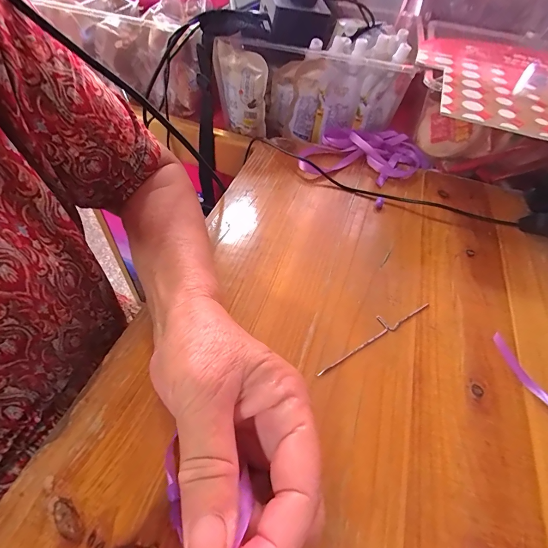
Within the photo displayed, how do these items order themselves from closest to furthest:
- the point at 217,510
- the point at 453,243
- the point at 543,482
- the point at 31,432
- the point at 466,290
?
the point at 217,510
the point at 543,482
the point at 31,432
the point at 466,290
the point at 453,243

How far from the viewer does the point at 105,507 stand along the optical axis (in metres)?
0.186

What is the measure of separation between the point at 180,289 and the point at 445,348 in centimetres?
21.3

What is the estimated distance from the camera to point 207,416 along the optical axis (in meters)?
0.128

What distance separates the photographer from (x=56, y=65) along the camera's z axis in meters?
0.207

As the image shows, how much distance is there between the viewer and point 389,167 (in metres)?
0.407

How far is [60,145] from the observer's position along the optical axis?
22.4 centimetres

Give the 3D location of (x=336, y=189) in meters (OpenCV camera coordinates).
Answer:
(0.074, -0.101, 0.386)

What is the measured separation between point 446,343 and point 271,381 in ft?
0.612

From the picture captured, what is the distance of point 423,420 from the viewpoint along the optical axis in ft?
0.743

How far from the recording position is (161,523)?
182 millimetres

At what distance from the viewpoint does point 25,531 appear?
0.178 meters

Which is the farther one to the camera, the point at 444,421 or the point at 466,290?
the point at 466,290

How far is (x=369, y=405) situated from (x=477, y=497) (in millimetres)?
78

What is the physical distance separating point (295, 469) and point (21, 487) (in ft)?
0.576

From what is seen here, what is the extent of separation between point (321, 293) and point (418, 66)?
320mm

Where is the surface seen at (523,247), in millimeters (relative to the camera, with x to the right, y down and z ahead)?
(266, -28, 347)

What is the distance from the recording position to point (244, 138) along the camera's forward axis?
1.662 feet

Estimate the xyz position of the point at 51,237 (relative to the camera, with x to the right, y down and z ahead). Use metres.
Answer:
(-0.157, -0.026, 0.229)

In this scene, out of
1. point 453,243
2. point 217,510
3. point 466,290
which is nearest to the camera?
point 217,510

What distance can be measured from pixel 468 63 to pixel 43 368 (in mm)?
549

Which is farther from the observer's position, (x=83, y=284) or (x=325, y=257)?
(x=325, y=257)

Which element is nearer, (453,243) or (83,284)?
(83,284)
